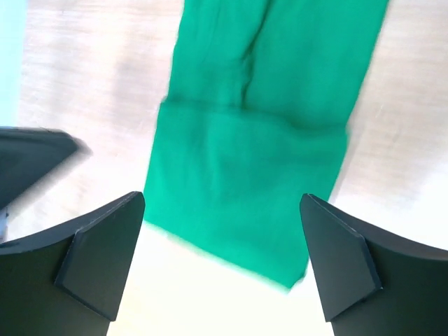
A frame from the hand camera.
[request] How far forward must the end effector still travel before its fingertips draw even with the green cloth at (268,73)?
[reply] 0.176 m.
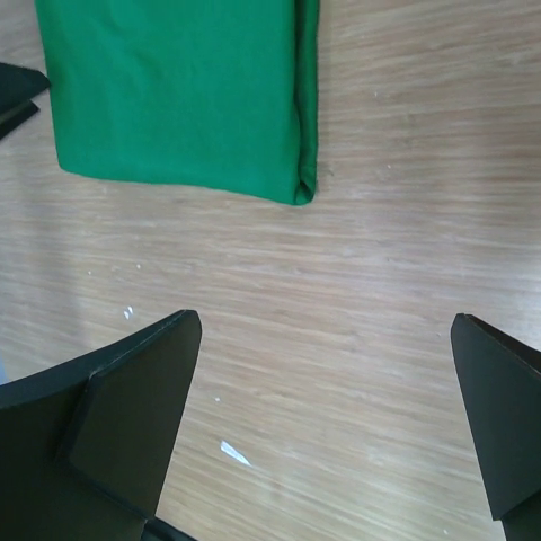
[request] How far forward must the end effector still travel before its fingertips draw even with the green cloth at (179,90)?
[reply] 0.189 m.
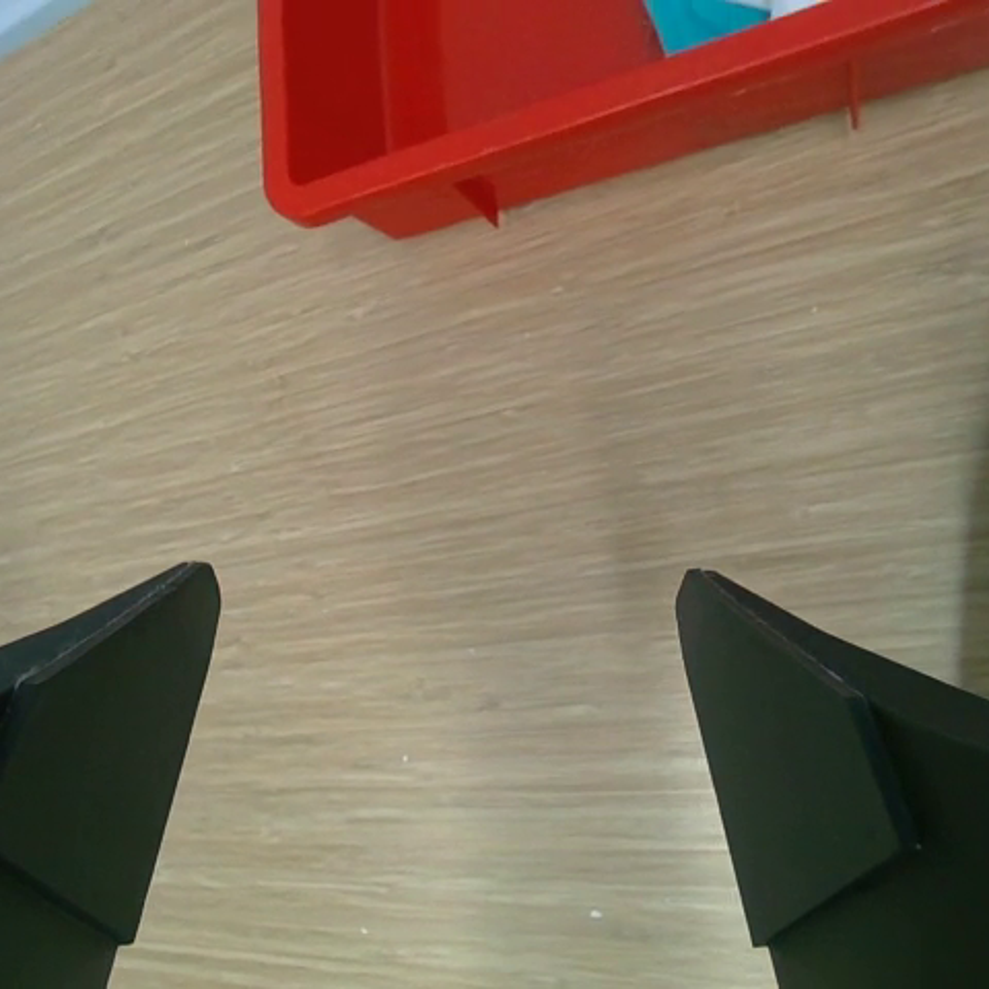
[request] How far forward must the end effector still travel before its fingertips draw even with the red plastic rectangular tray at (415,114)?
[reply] 0.309 m.
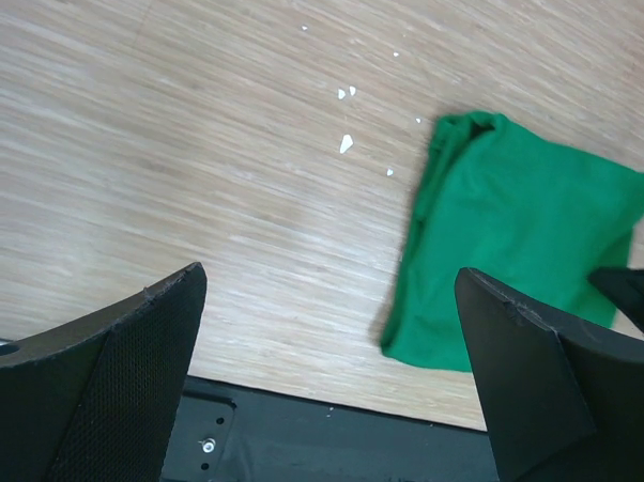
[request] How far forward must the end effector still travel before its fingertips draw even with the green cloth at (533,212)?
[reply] 0.185 m.
